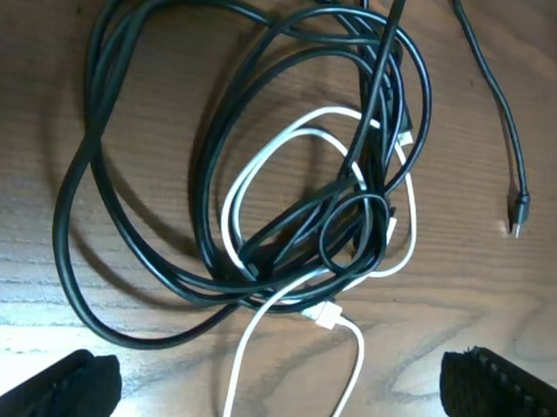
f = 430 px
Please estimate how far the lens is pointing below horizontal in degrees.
59 degrees
